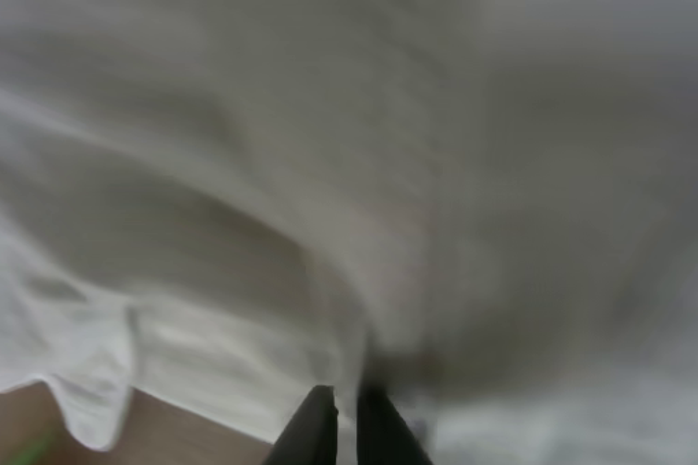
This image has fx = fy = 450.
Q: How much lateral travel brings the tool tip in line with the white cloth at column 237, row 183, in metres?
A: left 0.022
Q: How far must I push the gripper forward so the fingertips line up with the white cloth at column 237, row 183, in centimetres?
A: 1.8
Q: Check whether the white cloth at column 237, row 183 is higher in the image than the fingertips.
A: yes
